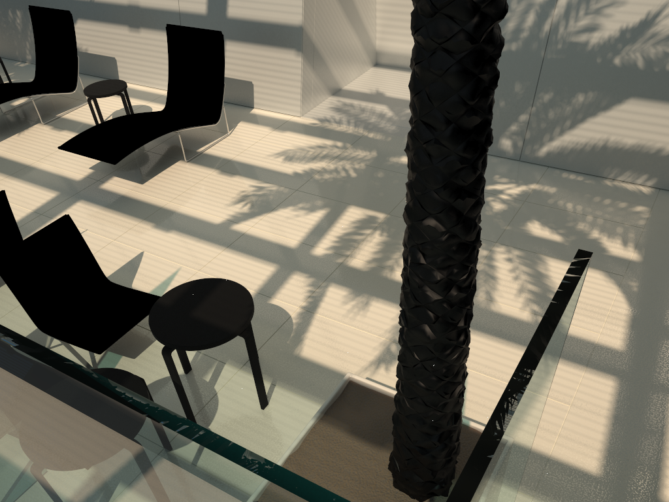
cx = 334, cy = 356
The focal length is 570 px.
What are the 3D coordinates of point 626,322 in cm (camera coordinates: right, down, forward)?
(230, -27, 448)

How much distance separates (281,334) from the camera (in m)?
4.63

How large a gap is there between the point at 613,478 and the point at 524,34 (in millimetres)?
4650

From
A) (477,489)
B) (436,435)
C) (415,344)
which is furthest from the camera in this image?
(436,435)

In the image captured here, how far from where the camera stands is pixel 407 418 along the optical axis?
243 cm

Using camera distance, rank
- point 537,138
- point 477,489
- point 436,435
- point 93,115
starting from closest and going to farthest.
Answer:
point 477,489 < point 436,435 < point 537,138 < point 93,115

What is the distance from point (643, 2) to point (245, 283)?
4.44 metres

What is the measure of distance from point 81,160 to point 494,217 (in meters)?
5.07

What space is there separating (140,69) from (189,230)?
4443 mm

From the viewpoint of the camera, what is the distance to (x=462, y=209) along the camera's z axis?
1.73 meters

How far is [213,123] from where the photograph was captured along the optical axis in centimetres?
703

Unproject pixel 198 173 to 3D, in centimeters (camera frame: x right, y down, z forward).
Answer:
(-159, -215, 667)

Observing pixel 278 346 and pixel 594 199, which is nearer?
pixel 278 346

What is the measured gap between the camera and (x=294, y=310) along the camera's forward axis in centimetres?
482

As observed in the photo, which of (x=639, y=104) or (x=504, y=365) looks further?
(x=639, y=104)

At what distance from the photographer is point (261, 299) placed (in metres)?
4.96

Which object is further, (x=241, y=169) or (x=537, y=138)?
(x=241, y=169)

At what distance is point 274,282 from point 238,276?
0.36 m

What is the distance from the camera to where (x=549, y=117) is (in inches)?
238

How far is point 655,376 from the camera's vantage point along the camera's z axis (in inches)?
161

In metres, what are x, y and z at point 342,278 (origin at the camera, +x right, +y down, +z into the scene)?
(0.07, -0.70, 5.10)

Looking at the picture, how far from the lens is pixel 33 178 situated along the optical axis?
684 cm

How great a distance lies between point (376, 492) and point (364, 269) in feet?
8.97
